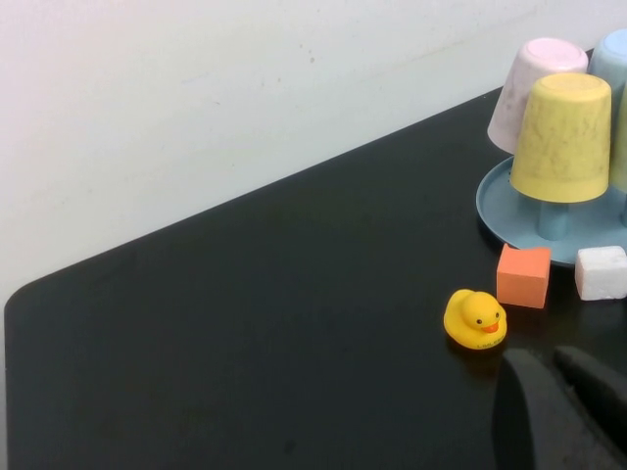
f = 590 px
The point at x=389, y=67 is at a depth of 28 inches.
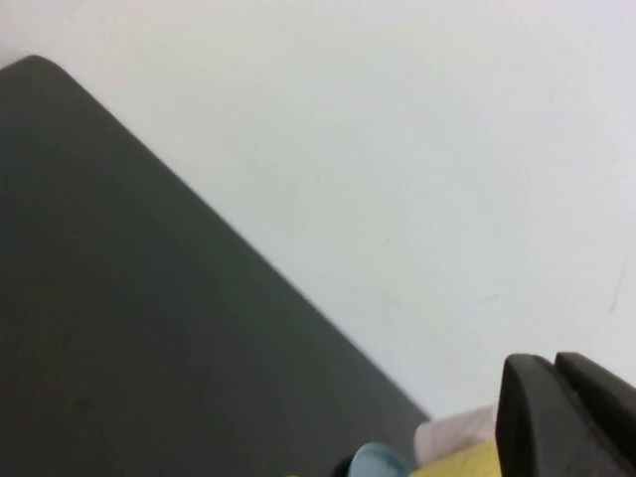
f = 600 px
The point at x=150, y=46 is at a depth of 22 inches.
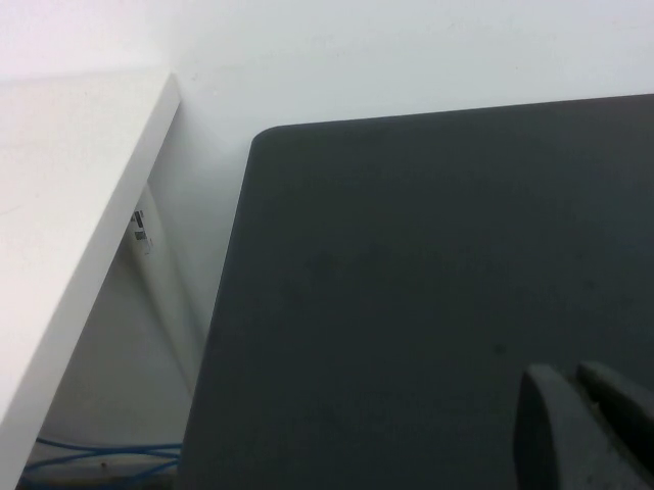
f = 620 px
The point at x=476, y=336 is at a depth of 16 inches.
